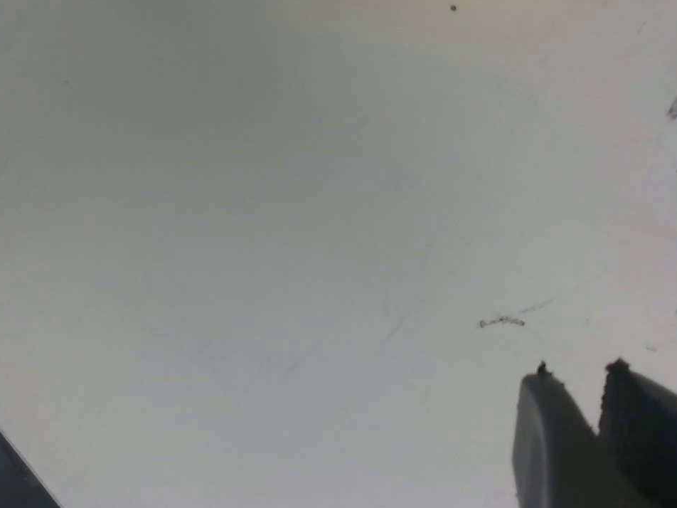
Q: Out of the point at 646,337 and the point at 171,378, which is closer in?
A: point at 646,337
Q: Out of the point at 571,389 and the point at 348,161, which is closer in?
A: point at 571,389
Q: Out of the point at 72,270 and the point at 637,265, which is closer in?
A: point at 637,265
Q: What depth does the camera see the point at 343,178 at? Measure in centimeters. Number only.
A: 25.9
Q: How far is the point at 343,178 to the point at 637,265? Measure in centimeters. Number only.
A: 11.1
